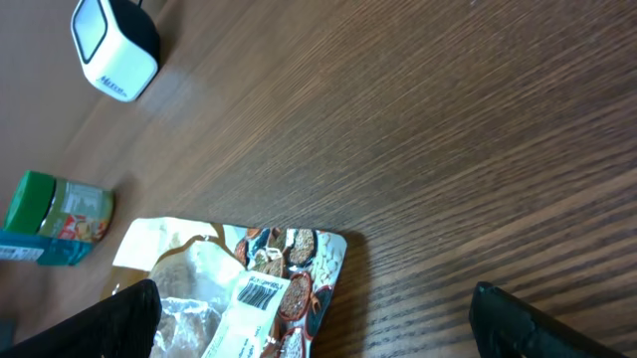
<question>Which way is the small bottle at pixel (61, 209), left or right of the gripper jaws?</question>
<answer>The small bottle at pixel (61, 209)? left.</answer>
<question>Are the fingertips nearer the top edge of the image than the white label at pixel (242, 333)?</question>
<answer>Yes.</answer>
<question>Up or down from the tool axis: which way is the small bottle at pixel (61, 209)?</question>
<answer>You'd move down.</answer>
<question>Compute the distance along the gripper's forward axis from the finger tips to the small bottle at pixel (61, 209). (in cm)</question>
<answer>About 21.5 centimeters along the axis.</answer>
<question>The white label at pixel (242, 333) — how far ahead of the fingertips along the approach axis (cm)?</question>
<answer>I'd say 3.3 centimeters.</answer>
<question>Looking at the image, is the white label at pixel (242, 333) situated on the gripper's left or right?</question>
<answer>Left.</answer>
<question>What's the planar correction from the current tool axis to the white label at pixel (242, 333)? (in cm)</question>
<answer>It's 3.4 centimeters left and 5.6 centimeters down in the gripper's frame.</answer>
